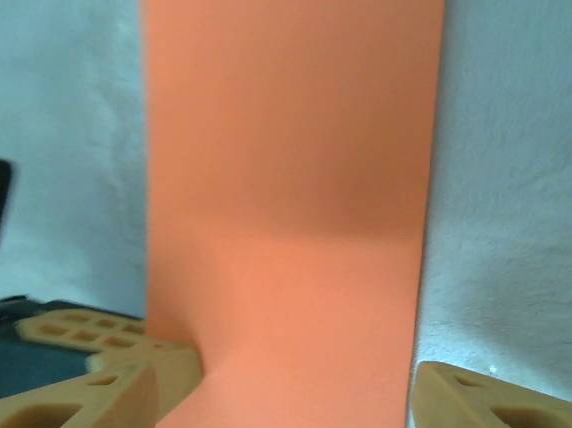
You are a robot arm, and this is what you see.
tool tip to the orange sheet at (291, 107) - 3.1 inches
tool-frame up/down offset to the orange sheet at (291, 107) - up: 2.1 inches
